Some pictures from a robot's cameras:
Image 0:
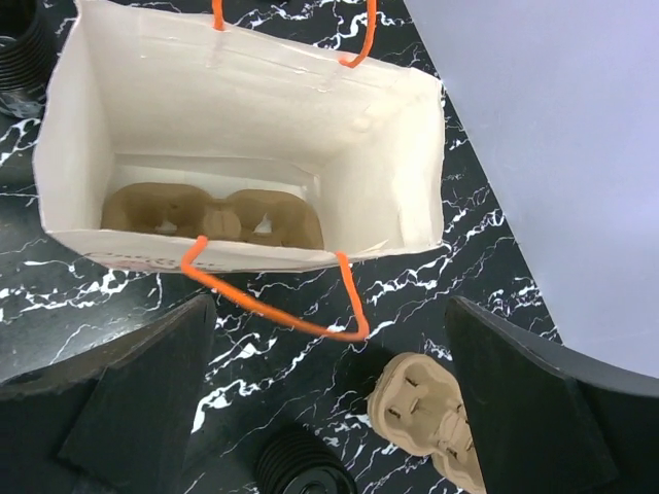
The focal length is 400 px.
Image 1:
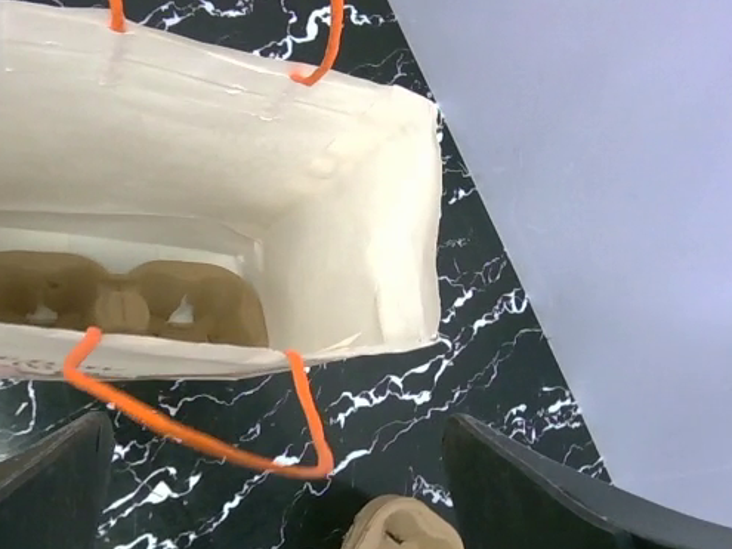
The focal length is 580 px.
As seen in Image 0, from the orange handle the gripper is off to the right.
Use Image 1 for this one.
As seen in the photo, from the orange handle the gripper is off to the right.
